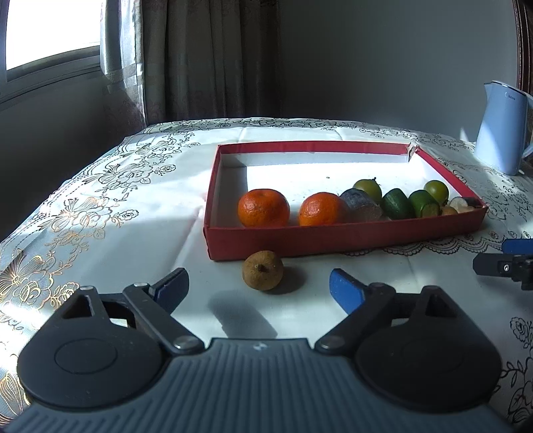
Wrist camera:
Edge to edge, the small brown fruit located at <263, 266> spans 2.8 centimeters.
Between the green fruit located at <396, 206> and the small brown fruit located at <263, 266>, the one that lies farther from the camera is the green fruit.
